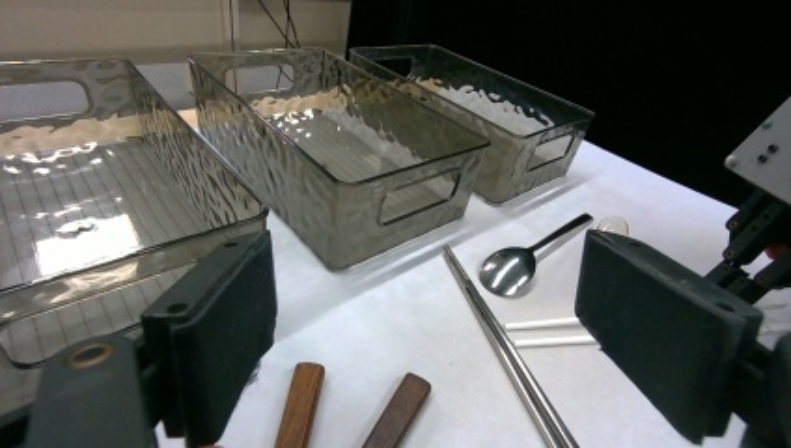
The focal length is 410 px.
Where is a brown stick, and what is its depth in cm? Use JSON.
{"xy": [308, 372], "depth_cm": 21.7}
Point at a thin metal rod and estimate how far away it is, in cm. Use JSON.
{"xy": [506, 353], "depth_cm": 26.0}
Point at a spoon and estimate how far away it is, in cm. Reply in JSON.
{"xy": [506, 273], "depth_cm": 31.4}
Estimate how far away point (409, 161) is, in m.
0.414
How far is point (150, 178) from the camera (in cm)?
33.8
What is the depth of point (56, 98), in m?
0.343
